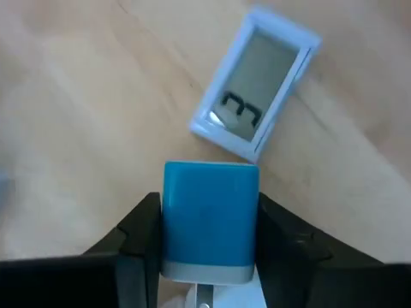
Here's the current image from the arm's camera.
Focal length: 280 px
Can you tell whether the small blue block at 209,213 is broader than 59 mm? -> No
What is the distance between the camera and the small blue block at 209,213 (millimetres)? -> 80
